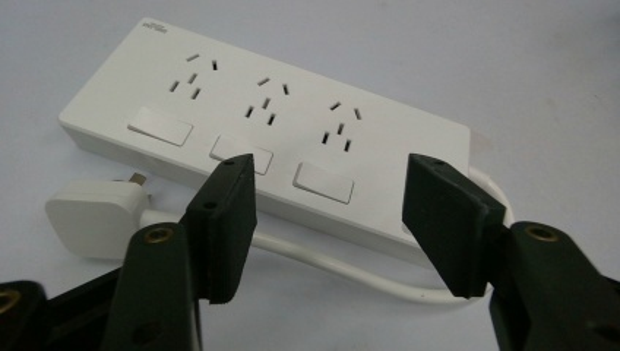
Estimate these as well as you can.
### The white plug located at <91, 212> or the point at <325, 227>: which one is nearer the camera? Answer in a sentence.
Comparing how far the white plug located at <91, 212> and the point at <325, 227> are from the camera, the nearer is the white plug located at <91, 212>.

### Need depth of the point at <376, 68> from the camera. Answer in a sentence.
The z-distance from the camera to the point at <376, 68> is 23.8 cm.

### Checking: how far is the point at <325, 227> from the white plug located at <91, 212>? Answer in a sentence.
In the real scene, the point at <325, 227> and the white plug located at <91, 212> are separated by 10.5 cm, point to point.

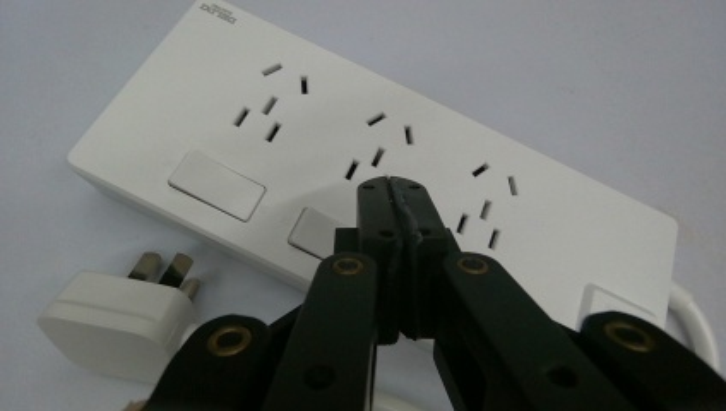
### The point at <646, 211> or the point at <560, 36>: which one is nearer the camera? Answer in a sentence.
Comparing how far the point at <646, 211> and the point at <560, 36> are from the camera, the nearer is the point at <646, 211>.

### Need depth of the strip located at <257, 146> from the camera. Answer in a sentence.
The z-distance from the camera to the strip located at <257, 146> is 13.1 cm.

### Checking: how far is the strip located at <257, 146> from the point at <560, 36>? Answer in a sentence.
In the real scene, the strip located at <257, 146> and the point at <560, 36> are separated by 17.7 cm, point to point.

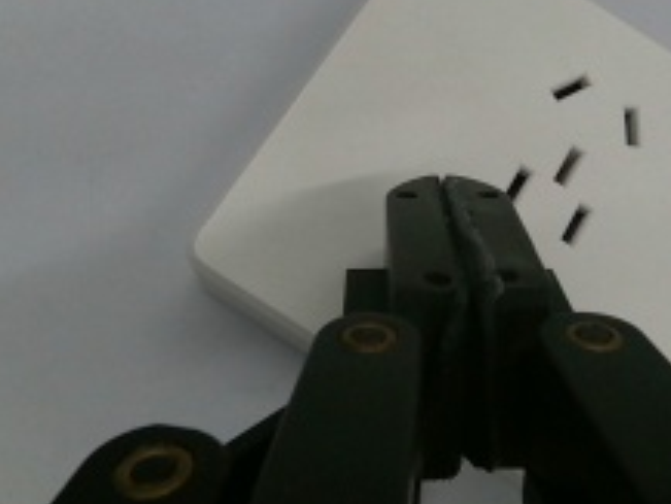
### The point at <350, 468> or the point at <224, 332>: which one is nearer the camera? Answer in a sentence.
Comparing how far the point at <350, 468> and the point at <224, 332> are from the camera, the nearer is the point at <350, 468>.

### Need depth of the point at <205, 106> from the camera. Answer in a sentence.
The z-distance from the camera to the point at <205, 106> is 14.5 cm.

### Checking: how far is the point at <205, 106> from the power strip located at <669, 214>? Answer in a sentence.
In the real scene, the point at <205, 106> and the power strip located at <669, 214> are separated by 9.6 cm, point to point.

